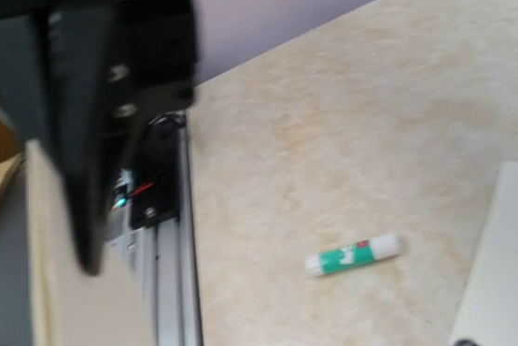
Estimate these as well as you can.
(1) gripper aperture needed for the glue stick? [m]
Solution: 0.020m
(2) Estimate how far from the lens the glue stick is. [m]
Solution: 0.397m
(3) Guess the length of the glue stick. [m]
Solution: 0.089m
